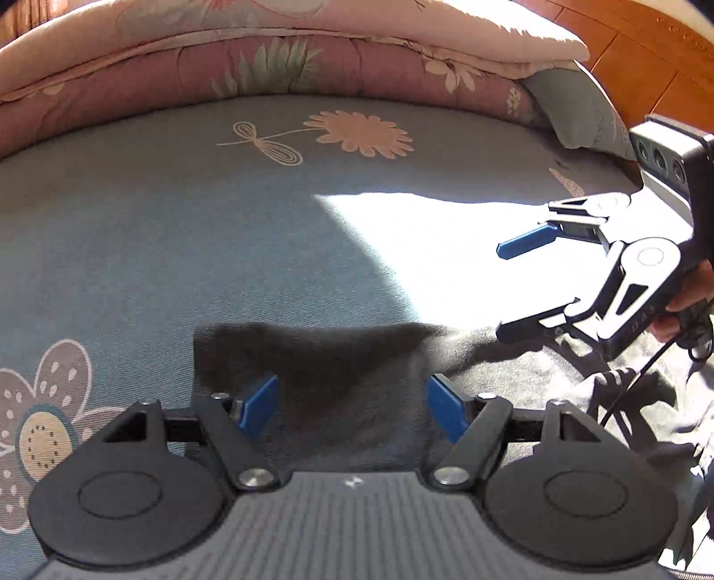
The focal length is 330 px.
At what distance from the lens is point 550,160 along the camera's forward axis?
0.478 metres

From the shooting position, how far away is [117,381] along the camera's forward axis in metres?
0.155

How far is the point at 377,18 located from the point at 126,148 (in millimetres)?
388

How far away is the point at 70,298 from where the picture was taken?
174 millimetres

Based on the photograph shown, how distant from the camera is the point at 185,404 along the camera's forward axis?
16.0 centimetres

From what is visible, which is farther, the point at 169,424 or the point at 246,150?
the point at 246,150

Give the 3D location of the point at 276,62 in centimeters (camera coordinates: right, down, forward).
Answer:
(-10.5, -32.5, 36.0)

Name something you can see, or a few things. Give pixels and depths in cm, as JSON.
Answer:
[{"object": "bedsheet", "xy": [179, 232], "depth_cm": 22.7}]

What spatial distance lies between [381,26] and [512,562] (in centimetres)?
56.6

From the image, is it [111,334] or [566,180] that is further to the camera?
[566,180]

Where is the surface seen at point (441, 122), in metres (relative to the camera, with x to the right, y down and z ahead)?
(0.137, -0.278, 0.450)

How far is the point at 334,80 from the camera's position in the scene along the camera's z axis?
16.05 inches

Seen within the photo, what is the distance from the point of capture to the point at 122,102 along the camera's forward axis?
0.299 meters

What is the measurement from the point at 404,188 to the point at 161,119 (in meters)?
0.319

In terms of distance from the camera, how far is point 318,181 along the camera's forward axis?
0.292m

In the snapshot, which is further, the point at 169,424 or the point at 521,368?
the point at 521,368

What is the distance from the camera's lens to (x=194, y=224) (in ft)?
0.768

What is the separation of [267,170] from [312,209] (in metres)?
0.070
